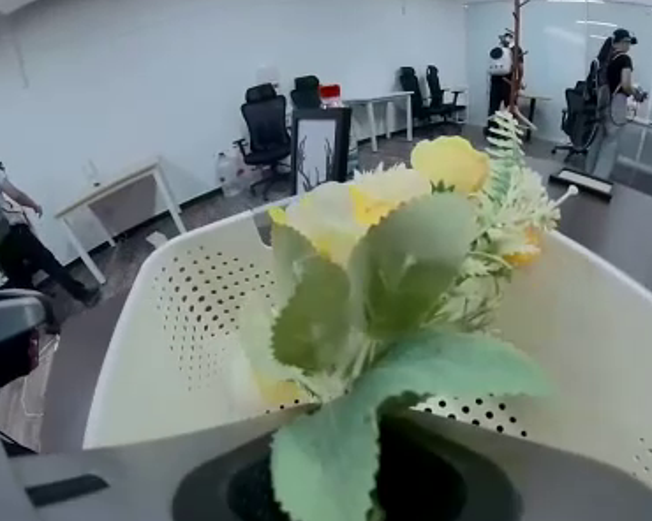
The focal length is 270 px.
<question>closest to cam between the surface at [254, 37] and the surface at [561, 338]?</question>
<answer>The surface at [561, 338].</answer>
<question>Does the surface at [265, 120] fall at a range of less than 2 meters from the camera? True or false?</question>
<answer>False.</answer>
<question>Tell me the distance between the surface at [416, 127] and the surface at [265, 120]. Report lengths in meters. Round it.</question>
<answer>2.8 meters.</answer>
<question>Distance of the surface at [238, 104] from the lens (meters)? Round it.</question>
<answer>3.0 meters.</answer>
